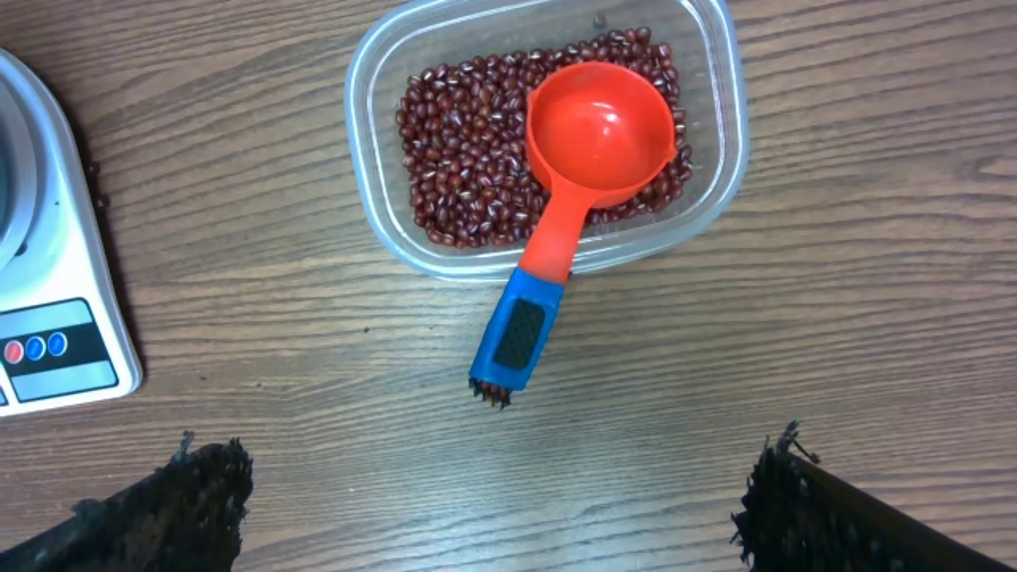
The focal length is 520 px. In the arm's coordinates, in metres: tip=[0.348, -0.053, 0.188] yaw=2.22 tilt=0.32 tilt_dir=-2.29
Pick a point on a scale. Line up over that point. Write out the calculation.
Scale: pixel (69, 358)
Going straight down, the gripper lands at: (523, 341)
Error right in the image ≈ -0.269 m
Error up in the image ≈ -0.035 m
Image right, in the arm's axes = (cos(yaw), sin(yaw)) = (cos(2.22), sin(2.22)) = (-0.605, 0.797)
Image up, in the arm's axes = (-sin(yaw), cos(yaw)) = (-0.797, -0.605)
Move = error right * image right + error up * image up = -0.269 * (-0.605, 0.797) + (-0.035) * (-0.797, -0.605) = (0.191, -0.193) m
Goal = tip + move = (0.348, -0.053) + (0.191, -0.193) = (0.539, -0.246) m
Length of the move = sqrt(0.191^2 + (-0.193)^2) = 0.272 m
Lined up already (within 0.02 m)? 0.272 >= 0.02, so no
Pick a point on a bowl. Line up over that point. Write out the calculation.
Bowl: pixel (439, 30)
Going straight down, the gripper lands at: (523, 341)
Error right in the image ≈ -0.039 m
Error up in the image ≈ 0.126 m
Image right, in the arm's axes = (cos(yaw), sin(yaw)) = (cos(2.22), sin(2.22)) = (-0.605, 0.797)
Image up, in the arm's axes = (-sin(yaw), cos(yaw)) = (-0.797, -0.605)
Move = error right * image right + error up * image up = -0.039 * (-0.605, 0.797) + 0.126 * (-0.797, -0.605) = (-0.077, -0.107) m
Goal = tip + move = (0.348, -0.053) + (-0.077, -0.107) = (0.271, -0.160) m
Length of the move = sqrt((-0.077)^2 + (-0.107)^2) = 0.132 m
Lined up already (within 0.02 m)? 0.132 >= 0.02, so no
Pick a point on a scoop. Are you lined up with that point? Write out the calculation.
Scoop: pixel (598, 119)
Going straight down, the gripper lands at: (523, 341)
Error right in the image ≈ 0.032 m
Error up in the image ≈ 0.094 m
Image right, in the arm's axes = (cos(yaw), sin(yaw)) = (cos(2.22), sin(2.22)) = (-0.605, 0.797)
Image up, in the arm's axes = (-sin(yaw), cos(yaw)) = (-0.797, -0.605)
Move = error right * image right + error up * image up = 0.032 * (-0.605, 0.797) + 0.094 * (-0.797, -0.605) = (-0.094, -0.031) m
Goal = tip + move = (0.348, -0.053) + (-0.094, -0.031) = (0.254, -0.084) m
Length of the move = sqrt((-0.094)^2 + (-0.031)^2) = 0.099 m
Lined up (within 0.02 m)? 0.099 >= 0.02, so no
